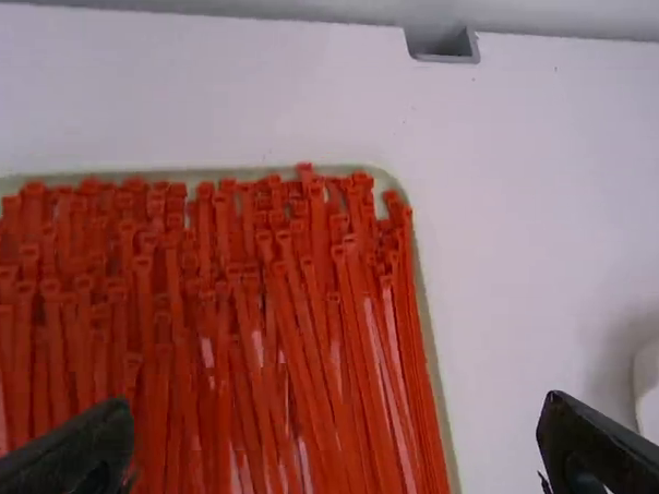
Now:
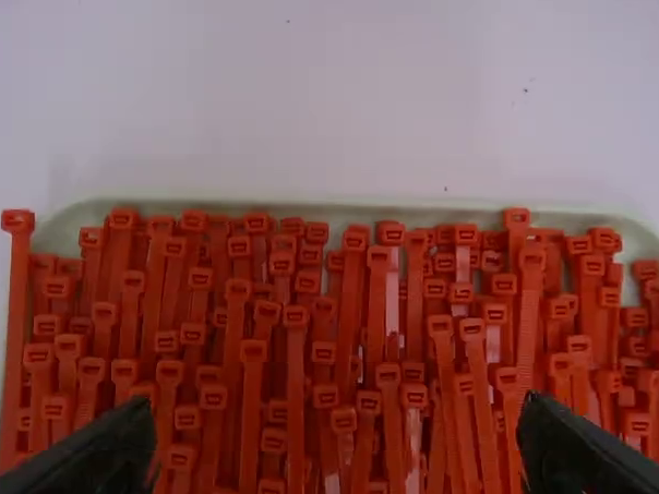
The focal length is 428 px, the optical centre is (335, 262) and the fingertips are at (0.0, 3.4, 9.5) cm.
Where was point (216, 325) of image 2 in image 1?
[113, 251]
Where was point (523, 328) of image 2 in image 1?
[314, 233]
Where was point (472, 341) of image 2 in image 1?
[284, 244]
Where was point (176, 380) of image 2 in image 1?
[89, 287]
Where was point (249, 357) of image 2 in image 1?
[140, 267]
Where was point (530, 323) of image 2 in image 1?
[319, 229]
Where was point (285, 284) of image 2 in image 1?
[160, 221]
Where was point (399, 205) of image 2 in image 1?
[232, 168]
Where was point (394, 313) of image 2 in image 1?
[234, 234]
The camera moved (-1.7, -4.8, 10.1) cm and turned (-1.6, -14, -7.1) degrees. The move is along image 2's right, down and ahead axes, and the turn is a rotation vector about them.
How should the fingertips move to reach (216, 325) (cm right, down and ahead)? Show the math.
In image 1: (113, 251)
Lens distortion: small
With the camera's turn undone = (113, 251) rotated by (1.6, 14, 7.1) degrees = (236, 222)
Shift in y = 222 − 325 = -103 px
Pixels from centre = 222 − 262 = -40 px
Depth = (focal length × move down − pixels from centre × move ahead) ÷ shift = (428 × (-4.8) − (-40) × 10.1) ÷ (-103) = (-2054.4 − (-404)) ÷ (-103) = -1650.4 ÷ (-103) = 16.0 cm
Right of the camera = (x − centre x) × depth ÷ focal length = (216 − 335) × 16.0 ÷ 428 = -4.4 cm
Down from the camera = (y − centre y) × depth ÷ focal length = (325 − 262) × 16.0 ÷ 428 = 2.4 cm
From the fingertips = (right, down, depth) − fingertips = (-4.4, 2.4, 16.0) − (0.0, 3.4, 9.5) = (-4.4, -1.0, 6.5) cm
Would closing now pinch that exact spot? no
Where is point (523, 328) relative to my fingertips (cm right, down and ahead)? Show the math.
In image 1: (314, 233)
Lens distortion: small
With the camera's turn undone = (314, 233) rotated by (1.6, 14, 7.1) degrees = (424, 224)
Shift in y = 224 − 328 = -104 px
Pixels from centre = 224 − 262 = -38 px
Depth = (focal length × move down − pixels from centre × move ahead) ÷ shift = (428 × (-4.8) − (-38) × 10.1) ÷ (-104) = (-2054.4 − (-383.8)) ÷ (-104) = -1670.6 ÷ (-104) = 16.1 cm
Right of the camera = (x − centre x) × depth ÷ focal length = (523 − 335) × 16.1 ÷ 428 = 7.1 cm
Down from the camera = (y − centre y) × depth ÷ focal length = (328 − 262) × 16.1 ÷ 428 = 2.5 cm
From the fingertips = (right, down, depth) − fingertips = (7.1, 2.5, 16.1) − (0.0, 3.4, 9.5) = (7.1, -0.9, 6.6) cm
Would closing now pinch that exact spot? no
